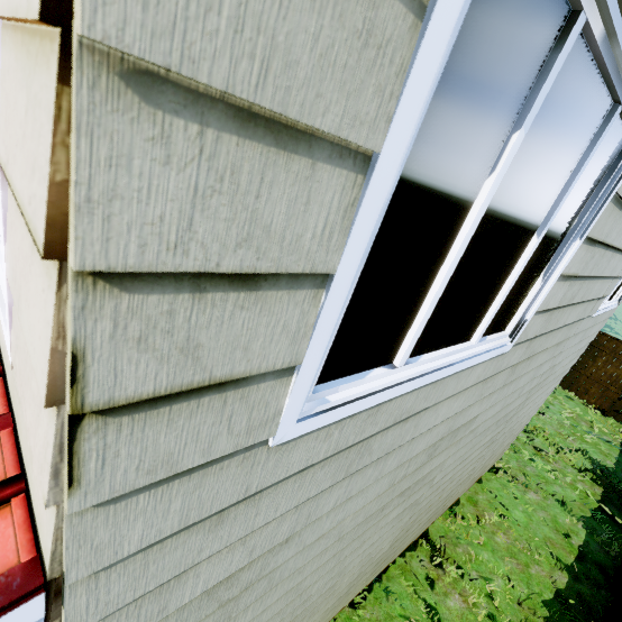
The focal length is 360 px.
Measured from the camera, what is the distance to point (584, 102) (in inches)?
51.7

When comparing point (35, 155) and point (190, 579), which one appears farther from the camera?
point (190, 579)

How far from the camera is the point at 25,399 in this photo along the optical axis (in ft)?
2.56

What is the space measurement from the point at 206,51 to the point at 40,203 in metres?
0.27

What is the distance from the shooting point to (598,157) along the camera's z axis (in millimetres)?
1722

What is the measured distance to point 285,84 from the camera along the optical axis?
0.51m

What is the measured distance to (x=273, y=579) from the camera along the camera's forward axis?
5.67 feet

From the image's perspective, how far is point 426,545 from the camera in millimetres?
5570

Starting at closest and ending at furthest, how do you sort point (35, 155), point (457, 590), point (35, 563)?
point (35, 155) < point (35, 563) < point (457, 590)

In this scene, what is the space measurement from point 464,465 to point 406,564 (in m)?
2.13

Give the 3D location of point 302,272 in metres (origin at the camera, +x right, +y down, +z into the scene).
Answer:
(-0.02, -0.08, 0.72)

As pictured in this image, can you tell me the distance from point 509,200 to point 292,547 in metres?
1.74

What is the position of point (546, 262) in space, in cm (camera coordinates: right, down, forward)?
(133, -27, 208)

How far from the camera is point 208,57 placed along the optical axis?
1.42 feet

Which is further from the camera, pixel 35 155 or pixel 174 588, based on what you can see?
pixel 174 588

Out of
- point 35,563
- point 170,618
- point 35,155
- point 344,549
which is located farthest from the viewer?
point 344,549

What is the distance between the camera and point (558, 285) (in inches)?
93.5

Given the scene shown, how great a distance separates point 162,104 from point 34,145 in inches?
7.3

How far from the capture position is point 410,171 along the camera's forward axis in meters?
0.88

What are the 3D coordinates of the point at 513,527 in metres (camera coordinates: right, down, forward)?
(3.68, 3.95, 6.51)

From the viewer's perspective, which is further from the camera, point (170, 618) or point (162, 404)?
point (170, 618)

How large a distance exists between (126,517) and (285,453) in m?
0.47

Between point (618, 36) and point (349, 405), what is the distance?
4.49 ft
